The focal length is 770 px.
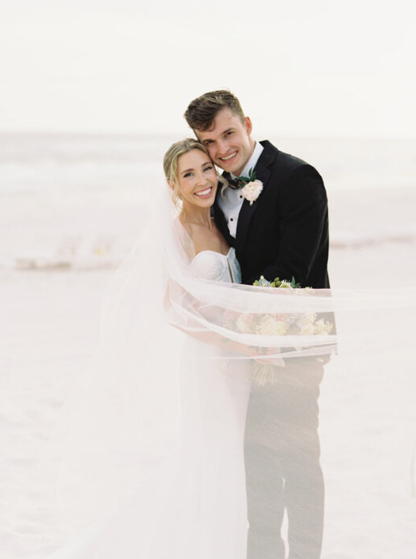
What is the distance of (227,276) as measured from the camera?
3.01 metres

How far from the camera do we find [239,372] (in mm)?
2930

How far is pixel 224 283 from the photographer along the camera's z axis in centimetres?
290

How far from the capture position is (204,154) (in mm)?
2944

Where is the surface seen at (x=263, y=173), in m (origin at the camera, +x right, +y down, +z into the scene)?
(0.21, -0.40, 2.97)

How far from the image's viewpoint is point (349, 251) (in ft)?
46.0

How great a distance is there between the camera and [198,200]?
2.94m

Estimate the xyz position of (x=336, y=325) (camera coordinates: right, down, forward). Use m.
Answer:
(0.48, 0.17, 2.87)

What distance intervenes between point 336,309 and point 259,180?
566mm

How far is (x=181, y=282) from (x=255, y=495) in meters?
0.87

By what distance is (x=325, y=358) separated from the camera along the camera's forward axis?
2.87 meters

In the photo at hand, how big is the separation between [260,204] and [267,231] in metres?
0.11

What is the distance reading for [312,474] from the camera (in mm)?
2880

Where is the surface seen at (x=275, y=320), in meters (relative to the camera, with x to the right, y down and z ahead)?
(0.25, 0.15, 2.81)

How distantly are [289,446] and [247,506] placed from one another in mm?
297

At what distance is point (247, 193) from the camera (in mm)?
2918

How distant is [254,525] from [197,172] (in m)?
1.36

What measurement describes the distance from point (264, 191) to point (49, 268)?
9.29 meters
